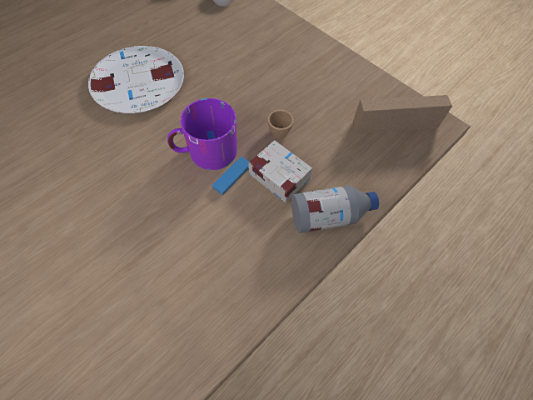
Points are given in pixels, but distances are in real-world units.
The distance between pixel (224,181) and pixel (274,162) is 0.09 m.
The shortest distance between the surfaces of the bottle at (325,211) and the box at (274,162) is 0.01 m.
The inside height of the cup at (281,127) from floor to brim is 0.03 m.
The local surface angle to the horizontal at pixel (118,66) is 2°.
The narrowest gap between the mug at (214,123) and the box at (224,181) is 0.01 m.
